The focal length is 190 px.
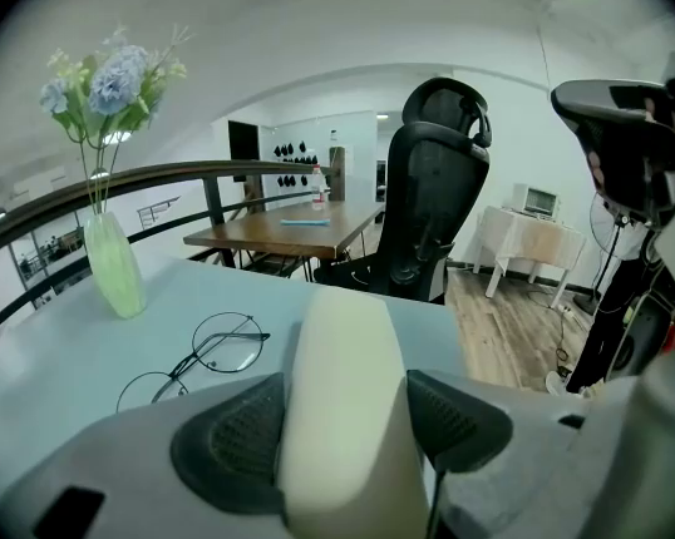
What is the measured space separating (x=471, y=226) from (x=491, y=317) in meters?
1.021

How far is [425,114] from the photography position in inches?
14.76

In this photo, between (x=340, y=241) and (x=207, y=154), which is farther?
(x=207, y=154)

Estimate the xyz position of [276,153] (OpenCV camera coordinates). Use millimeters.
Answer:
(-1383, -2657, 3882)

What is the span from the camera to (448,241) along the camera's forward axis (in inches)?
25.76

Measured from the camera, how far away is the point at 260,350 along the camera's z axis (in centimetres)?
13.4

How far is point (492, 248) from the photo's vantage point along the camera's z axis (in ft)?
4.457

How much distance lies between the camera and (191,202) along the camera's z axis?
2.332 m

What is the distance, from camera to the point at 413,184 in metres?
0.408

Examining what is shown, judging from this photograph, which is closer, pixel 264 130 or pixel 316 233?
pixel 316 233

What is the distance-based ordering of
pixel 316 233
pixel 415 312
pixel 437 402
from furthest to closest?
pixel 316 233
pixel 415 312
pixel 437 402

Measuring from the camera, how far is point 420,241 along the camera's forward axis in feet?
1.998

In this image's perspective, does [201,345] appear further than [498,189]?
No

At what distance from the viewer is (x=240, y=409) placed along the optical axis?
0.048 m

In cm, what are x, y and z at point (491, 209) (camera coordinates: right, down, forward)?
(141.8, -57.8, 143.3)

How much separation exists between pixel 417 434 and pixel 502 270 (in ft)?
5.664

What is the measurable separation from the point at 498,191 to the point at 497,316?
4.094 ft

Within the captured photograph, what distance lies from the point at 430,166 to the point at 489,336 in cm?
117.8

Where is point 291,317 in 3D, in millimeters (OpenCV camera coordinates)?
(-43, 45, 170)

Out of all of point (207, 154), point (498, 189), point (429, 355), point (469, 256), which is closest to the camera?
point (429, 355)

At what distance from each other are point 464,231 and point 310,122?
11.889 ft

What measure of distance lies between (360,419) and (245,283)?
0.213 m

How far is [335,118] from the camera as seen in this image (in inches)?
126.47
